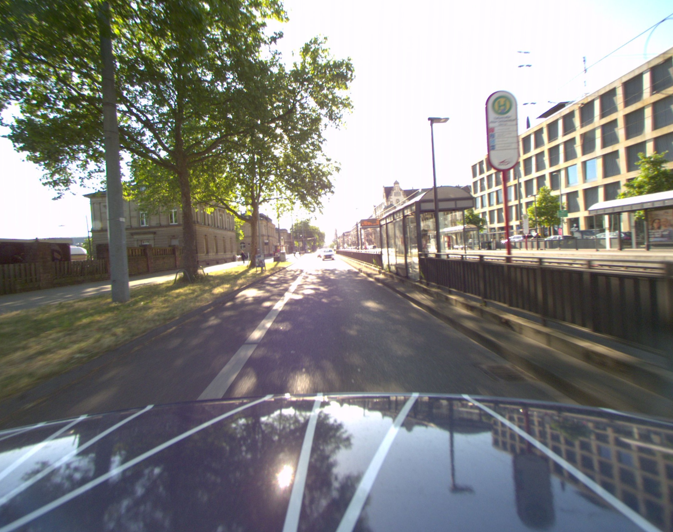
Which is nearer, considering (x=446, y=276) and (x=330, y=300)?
(x=446, y=276)

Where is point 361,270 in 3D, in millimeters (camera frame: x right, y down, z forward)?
(1530, 256, 18275)

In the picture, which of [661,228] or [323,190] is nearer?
[661,228]

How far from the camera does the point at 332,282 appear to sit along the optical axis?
13775 millimetres

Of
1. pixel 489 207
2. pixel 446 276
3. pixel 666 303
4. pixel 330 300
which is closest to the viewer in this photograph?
pixel 666 303

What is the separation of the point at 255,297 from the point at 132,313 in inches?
144

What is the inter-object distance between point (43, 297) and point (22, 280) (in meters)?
2.96

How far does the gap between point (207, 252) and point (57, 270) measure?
21651 millimetres

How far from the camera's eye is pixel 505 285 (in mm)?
4795

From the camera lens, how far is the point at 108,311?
7.96 meters

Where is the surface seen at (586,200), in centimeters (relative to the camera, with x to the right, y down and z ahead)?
(3372, -897, 4012)

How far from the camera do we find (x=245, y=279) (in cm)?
1544

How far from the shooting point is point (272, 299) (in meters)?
9.50

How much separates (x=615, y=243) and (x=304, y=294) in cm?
2012

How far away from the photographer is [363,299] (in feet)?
29.7

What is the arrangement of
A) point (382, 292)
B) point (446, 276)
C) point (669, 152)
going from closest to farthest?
1. point (446, 276)
2. point (382, 292)
3. point (669, 152)

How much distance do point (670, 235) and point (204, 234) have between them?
3980 centimetres

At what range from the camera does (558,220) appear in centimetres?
3692

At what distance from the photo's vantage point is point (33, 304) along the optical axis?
1021cm

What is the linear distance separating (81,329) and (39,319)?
10.3 feet

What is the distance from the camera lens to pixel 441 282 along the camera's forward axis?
7.37 meters

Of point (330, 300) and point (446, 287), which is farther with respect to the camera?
point (330, 300)

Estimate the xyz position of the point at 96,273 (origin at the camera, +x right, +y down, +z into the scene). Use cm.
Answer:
(-1609, 50, 1793)
